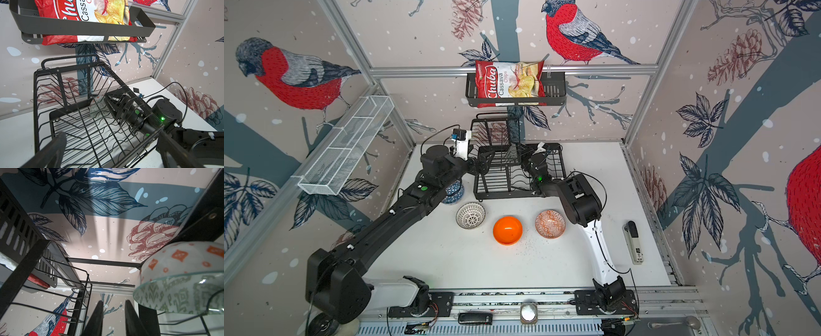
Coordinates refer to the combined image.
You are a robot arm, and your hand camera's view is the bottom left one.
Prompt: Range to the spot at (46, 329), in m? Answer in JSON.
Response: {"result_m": 0.584}

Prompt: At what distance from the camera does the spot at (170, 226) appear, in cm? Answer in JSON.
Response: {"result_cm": 25.5}

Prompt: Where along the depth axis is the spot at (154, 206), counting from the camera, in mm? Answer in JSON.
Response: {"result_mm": 223}

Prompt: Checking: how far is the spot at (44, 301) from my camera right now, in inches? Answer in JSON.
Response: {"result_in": 26.1}

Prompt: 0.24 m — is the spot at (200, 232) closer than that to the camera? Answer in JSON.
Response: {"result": true}

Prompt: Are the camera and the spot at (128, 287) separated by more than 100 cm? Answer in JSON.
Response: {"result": false}

